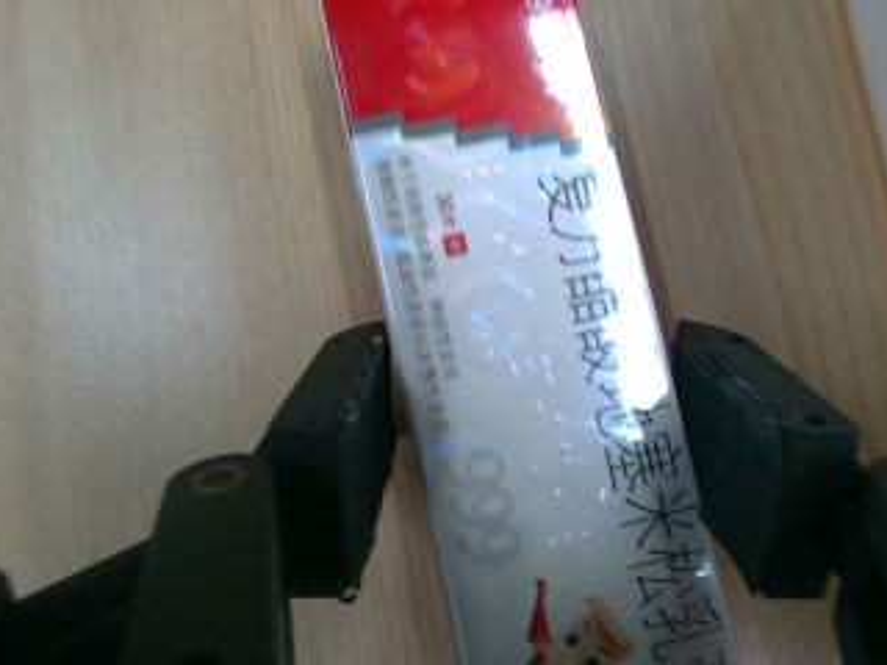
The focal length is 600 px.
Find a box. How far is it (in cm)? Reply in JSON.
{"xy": [575, 544], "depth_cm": 8.3}
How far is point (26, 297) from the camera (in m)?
0.112
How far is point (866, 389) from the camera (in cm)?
11.6
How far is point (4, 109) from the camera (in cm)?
11.5
